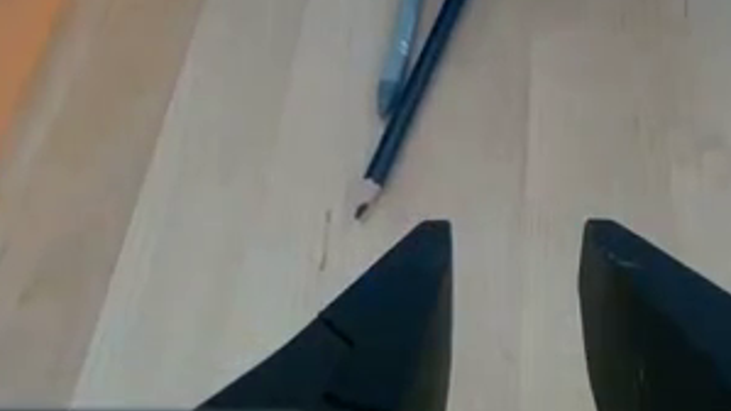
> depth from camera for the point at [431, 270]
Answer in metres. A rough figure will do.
0.09 metres
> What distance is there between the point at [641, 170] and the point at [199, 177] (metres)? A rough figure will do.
0.16 metres
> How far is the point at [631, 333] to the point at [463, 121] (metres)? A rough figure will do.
0.21 metres
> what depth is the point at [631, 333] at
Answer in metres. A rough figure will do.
0.08 metres
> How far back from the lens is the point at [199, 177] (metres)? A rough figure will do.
0.30 metres
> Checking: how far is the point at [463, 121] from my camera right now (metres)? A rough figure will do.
0.28 metres
